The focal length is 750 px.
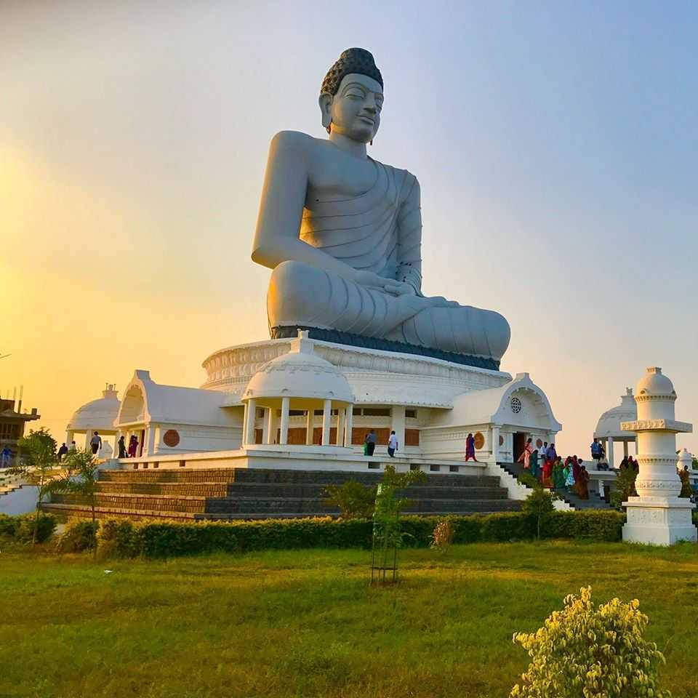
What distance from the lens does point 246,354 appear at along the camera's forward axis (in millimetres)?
26828

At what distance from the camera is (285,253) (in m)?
28.6

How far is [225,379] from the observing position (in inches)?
1086

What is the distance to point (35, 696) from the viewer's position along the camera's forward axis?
483 cm

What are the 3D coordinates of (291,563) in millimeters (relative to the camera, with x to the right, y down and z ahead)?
(-814, 3053, 10633)

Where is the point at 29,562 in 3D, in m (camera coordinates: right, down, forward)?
(-4.84, 3.23, 11.30)

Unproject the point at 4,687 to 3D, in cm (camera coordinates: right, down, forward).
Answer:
(-232, 228, 503)

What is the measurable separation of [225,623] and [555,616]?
12.5ft

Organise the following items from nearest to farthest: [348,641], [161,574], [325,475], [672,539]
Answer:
[348,641]
[161,574]
[672,539]
[325,475]

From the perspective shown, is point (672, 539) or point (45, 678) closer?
point (45, 678)

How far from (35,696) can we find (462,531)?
410 inches

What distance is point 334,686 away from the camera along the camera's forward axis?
511cm

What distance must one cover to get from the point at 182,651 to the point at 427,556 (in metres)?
6.44

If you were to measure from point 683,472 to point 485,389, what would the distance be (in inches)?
335

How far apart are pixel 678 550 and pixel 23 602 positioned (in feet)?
35.7

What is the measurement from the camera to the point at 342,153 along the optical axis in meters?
30.8

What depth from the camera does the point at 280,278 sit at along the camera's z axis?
2664 centimetres

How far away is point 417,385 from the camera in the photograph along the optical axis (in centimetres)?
2609

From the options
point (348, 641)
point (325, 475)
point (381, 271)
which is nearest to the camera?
point (348, 641)

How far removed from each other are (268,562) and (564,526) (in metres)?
7.40

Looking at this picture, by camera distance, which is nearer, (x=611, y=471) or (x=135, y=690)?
(x=135, y=690)

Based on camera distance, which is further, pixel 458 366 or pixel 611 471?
pixel 458 366

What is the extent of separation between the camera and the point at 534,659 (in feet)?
12.4
